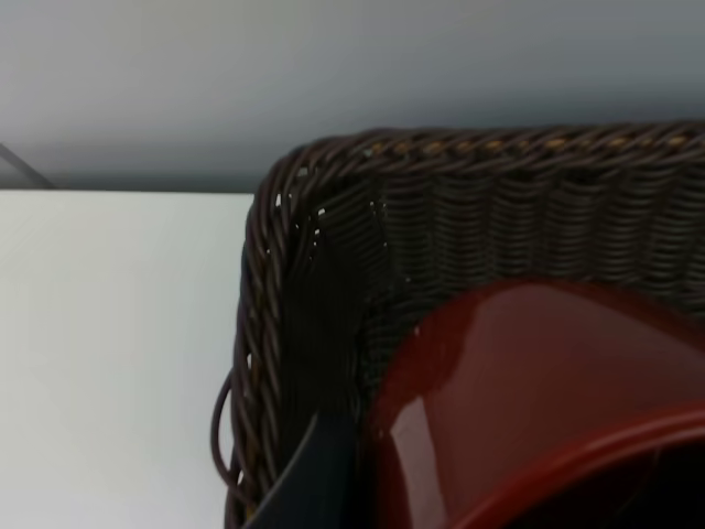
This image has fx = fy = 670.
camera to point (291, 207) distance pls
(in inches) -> Close to 9.1 inches.
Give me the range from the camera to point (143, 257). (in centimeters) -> It's roughly 30.6 centimeters from the lens.
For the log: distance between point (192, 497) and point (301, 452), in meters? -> Approximately 0.198 meters.
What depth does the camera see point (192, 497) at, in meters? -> 0.278 meters from the camera.
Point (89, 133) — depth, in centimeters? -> Close to 33.1 centimeters.
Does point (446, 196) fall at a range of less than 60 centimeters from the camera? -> Yes.
